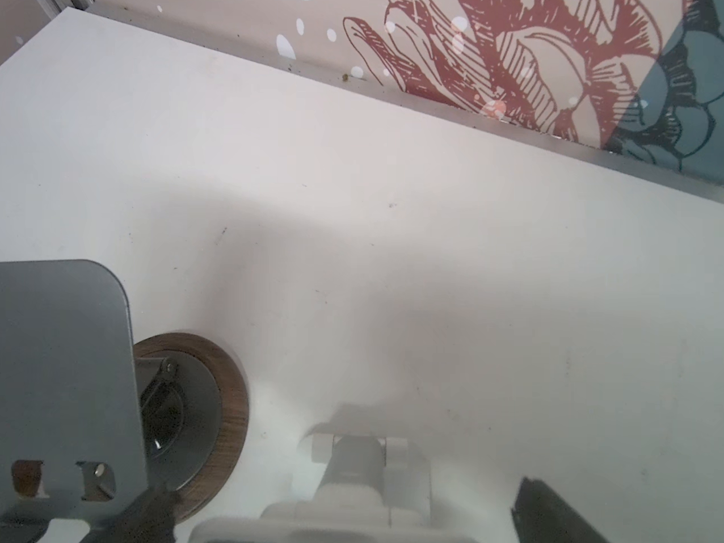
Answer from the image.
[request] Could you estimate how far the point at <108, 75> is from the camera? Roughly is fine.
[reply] I'd estimate 13 inches.
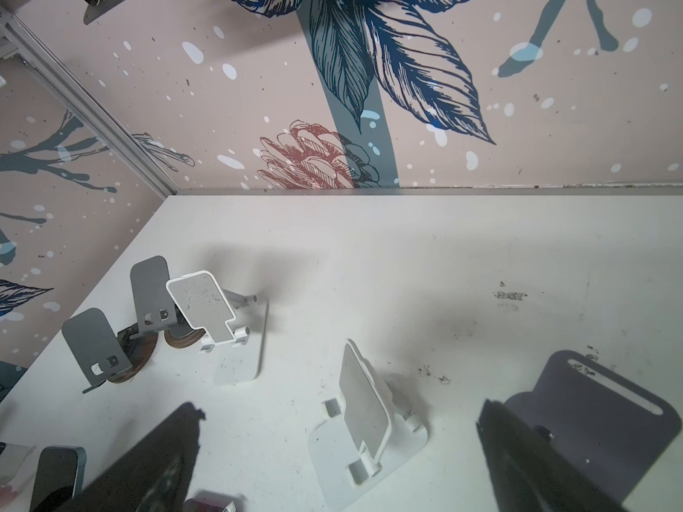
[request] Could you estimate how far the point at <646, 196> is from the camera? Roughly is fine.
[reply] I'd estimate 13 inches.
